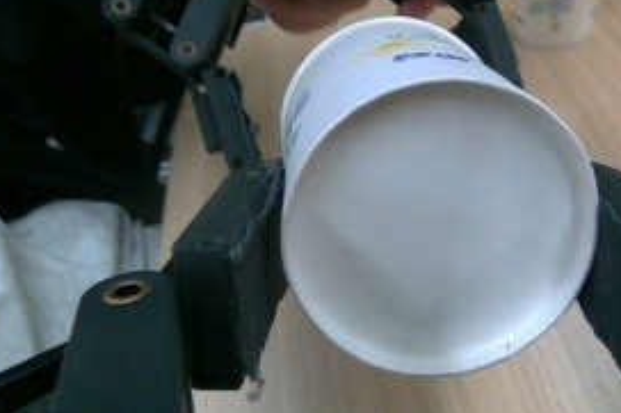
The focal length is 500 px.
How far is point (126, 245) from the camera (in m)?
0.328
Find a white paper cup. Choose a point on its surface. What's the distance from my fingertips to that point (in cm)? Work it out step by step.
Where the fingertips would meet: at (421, 197), depth ≈ 11.2 cm
White paper cup: at (441, 197), depth ≈ 7.9 cm
Forward = object depth - fingertip depth = 7.9 - 11.2 = -3.3 cm
Right of the fingertips ≈ 0.1 cm
Down from the fingertips ≈ -0.2 cm
Distance = √(forward² + right² + down²) = √((-3.3)² + 0.1² + (-0.2)²) = 3.3 cm
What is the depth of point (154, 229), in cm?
35.4
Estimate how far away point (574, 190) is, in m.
0.080
